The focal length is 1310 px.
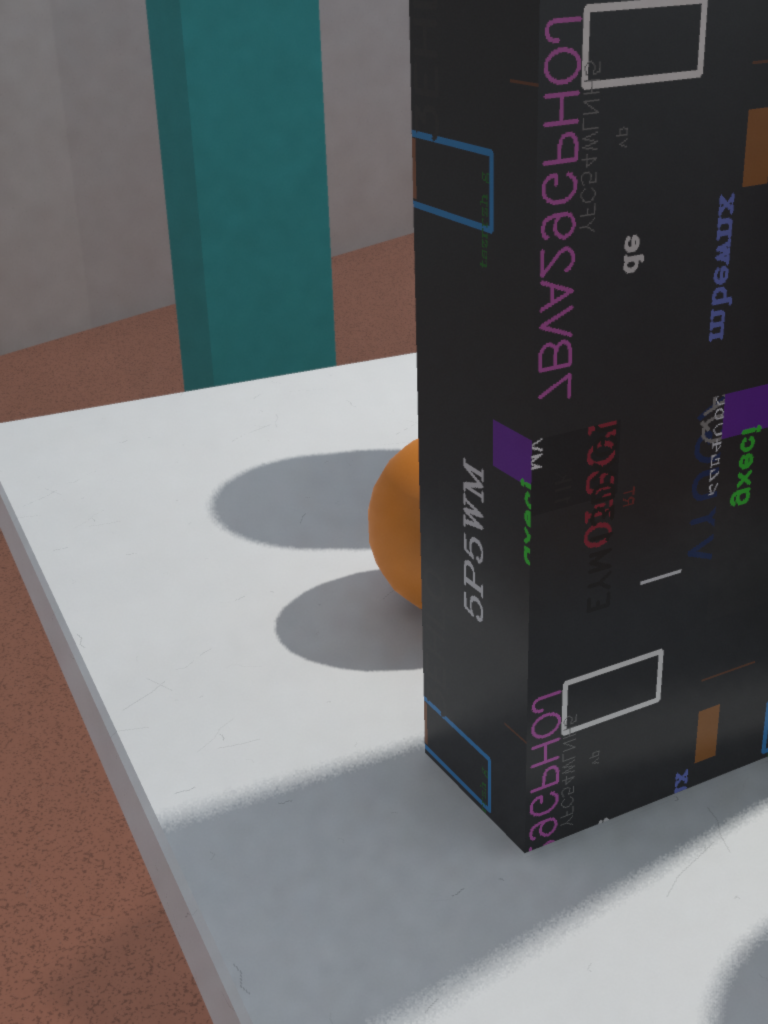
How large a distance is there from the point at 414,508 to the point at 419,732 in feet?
0.24

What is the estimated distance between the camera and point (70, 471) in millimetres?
583

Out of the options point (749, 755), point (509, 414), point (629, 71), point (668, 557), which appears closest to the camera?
point (629, 71)

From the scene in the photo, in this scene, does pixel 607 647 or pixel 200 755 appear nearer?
pixel 607 647

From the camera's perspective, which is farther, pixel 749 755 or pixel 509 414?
pixel 749 755

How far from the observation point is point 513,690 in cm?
32.4

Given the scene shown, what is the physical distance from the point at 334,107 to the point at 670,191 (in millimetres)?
4530

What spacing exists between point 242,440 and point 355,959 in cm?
33.9

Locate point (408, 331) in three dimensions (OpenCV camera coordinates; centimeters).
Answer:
(7.3, -54.0, 392.3)

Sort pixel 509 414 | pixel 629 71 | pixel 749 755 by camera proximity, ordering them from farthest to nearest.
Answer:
pixel 749 755 > pixel 509 414 > pixel 629 71

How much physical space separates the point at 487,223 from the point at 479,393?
40mm

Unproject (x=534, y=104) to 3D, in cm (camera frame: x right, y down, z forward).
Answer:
(3.0, -8.1, 26.1)

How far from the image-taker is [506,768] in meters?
0.34

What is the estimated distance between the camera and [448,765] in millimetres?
368

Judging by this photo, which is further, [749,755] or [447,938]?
[749,755]

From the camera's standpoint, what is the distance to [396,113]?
15.920ft

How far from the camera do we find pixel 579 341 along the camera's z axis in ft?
0.94

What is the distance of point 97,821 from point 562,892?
1.62m

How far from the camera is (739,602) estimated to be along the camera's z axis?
1.127 feet

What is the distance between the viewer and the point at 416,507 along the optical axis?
42.1 centimetres

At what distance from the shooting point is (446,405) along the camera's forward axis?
322mm

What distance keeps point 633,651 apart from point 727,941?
0.236 feet

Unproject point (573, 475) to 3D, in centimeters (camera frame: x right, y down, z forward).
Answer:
(4.3, -0.8, 30.0)
